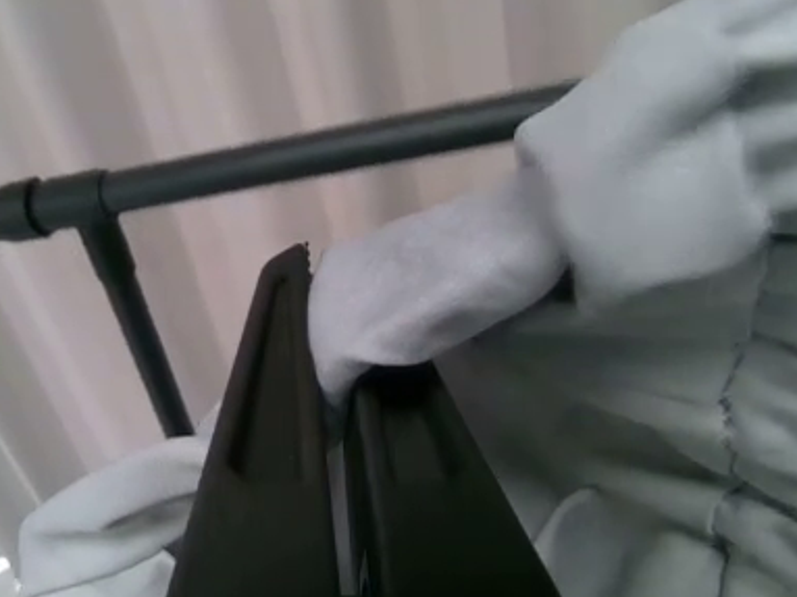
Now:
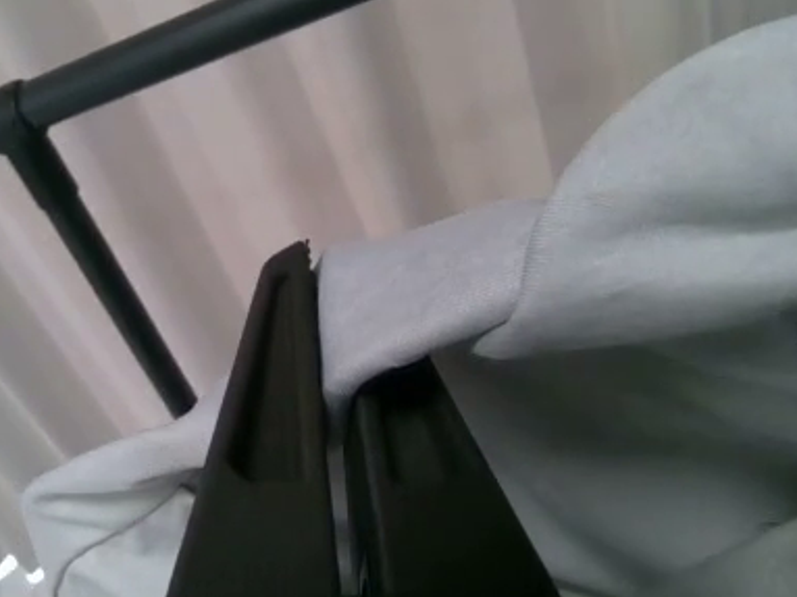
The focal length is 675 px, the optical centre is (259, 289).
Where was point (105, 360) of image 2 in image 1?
[74, 379]
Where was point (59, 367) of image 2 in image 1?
[27, 380]
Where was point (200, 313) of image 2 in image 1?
[177, 347]
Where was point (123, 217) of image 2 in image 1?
hidden
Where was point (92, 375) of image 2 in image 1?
[59, 392]
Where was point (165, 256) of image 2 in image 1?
[151, 290]
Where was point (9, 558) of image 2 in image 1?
out of view
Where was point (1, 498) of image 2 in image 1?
out of view
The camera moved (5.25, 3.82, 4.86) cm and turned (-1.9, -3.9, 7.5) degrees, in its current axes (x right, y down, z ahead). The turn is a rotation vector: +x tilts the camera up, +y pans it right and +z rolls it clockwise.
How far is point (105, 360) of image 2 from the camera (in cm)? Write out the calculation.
Match in image 1: (74, 379)
Lens distortion: small
Corrected for the turn = (74, 379) rotated by (1.9, 3.9, -7.5) degrees = (135, 375)
Shift in x = 135 - 105 = 30 px
Pixels from centre = 135 - 259 = -124 px
Depth = (focal length * move right - pixels from centre * move ahead) / shift = (675 * 5.25 - (-124) * 4.86) / 30 = (3543.75 - (-602.64)) / 30 = 4146.39 / 30 = 138.2 cm
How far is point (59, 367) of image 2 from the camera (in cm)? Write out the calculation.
Match in image 1: (27, 380)
Lens distortion: small
Corrected for the turn = (27, 380) rotated by (1.9, 3.9, -7.5) degrees = (90, 382)
Shift in x = 90 - 59 = 31 px
Pixels from centre = 90 - 259 = -169 px
Depth = (focal length * move right - pixels from centre * move ahead) / shift = (675 * 5.25 - (-169) * 4.86) / 31 = (3543.75 - (-821.34)) / 31 = 4365.09 / 31 = 140.8 cm
